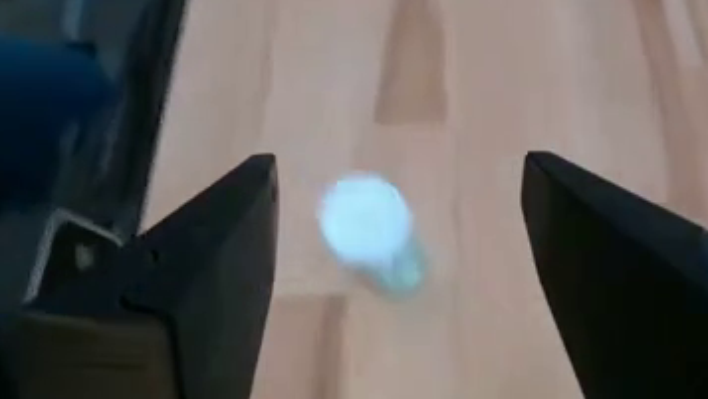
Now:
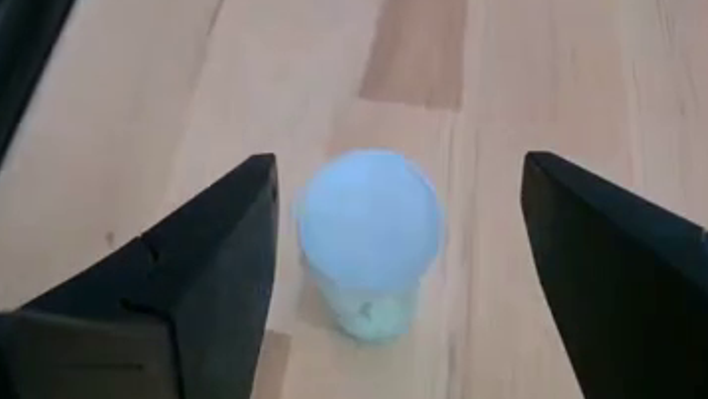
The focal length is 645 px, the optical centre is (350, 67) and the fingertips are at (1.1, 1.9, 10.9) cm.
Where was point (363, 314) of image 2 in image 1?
[389, 275]
